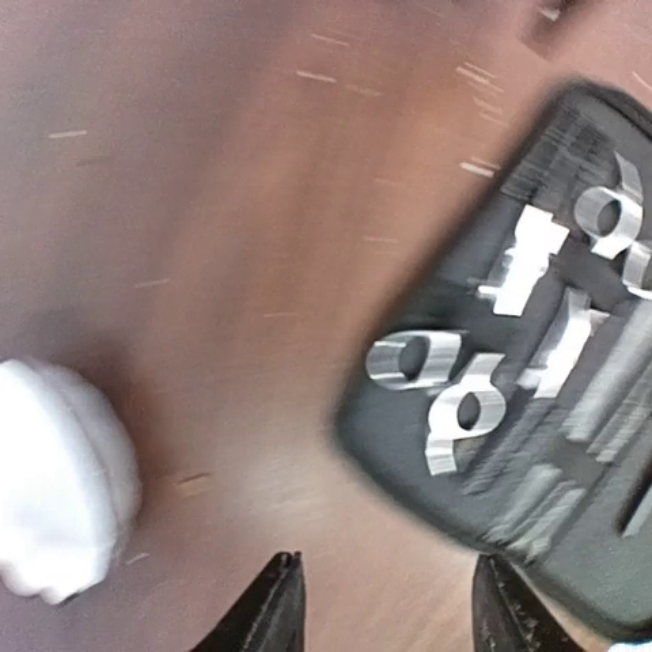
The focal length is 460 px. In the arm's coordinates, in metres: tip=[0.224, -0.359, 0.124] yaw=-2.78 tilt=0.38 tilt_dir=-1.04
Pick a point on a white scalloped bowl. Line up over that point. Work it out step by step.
White scalloped bowl: at (33, 476)
Going straight down, the gripper lands at: (404, 447)
Error right in the image ≈ -0.188 m
Error up in the image ≈ -0.021 m
Image right, in the arm's axes = (cos(yaw), sin(yaw)) = (cos(-2.78), sin(-2.78)) = (-0.935, -0.354)
Image up, in the arm's axes = (-sin(yaw), cos(yaw)) = (0.354, -0.935)
Move = error right * image right + error up * image up = -0.188 * (-0.935, -0.354) + (-0.021) * (0.354, -0.935) = (0.168, 0.086) m
Goal = tip + move = (0.224, -0.359) + (0.168, 0.086) = (0.392, -0.273) m
Distance to move = sqrt(0.168^2 + 0.086^2) = 0.189 m
Lined up already (within 0.02 m)? 0.189 >= 0.02, so no
